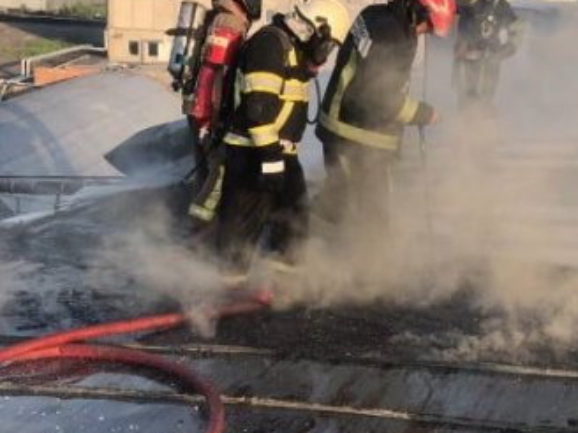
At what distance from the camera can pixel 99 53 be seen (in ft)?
130

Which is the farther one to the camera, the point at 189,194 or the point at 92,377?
the point at 189,194

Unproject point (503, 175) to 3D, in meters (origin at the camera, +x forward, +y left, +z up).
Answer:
(7.18, -1.39, 0.27)

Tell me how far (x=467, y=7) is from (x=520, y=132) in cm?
108

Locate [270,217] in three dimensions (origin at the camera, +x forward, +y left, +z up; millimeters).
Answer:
(5195, 86, -3)

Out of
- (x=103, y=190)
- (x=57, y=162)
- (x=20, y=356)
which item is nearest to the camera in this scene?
(x=20, y=356)

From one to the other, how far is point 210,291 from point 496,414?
5.94 ft

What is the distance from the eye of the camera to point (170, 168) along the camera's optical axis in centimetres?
853

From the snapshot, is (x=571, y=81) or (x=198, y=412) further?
(x=571, y=81)

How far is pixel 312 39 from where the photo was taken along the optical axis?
16.1 ft

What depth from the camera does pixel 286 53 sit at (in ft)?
15.9

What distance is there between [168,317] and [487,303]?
1.36m

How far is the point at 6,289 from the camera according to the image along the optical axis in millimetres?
5182

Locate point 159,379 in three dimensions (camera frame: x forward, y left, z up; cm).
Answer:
(399, 46, -58)

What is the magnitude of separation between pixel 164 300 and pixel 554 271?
5.83 feet

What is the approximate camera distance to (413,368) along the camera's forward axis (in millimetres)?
3985

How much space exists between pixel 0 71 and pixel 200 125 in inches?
1333

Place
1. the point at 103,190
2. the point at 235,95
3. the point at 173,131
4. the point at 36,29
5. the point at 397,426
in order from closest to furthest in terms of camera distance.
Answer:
the point at 397,426, the point at 235,95, the point at 103,190, the point at 173,131, the point at 36,29

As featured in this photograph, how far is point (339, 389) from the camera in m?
3.80

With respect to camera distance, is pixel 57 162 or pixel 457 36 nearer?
pixel 457 36

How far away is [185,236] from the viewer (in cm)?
601

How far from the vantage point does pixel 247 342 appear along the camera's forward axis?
437 cm

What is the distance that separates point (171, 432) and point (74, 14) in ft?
184
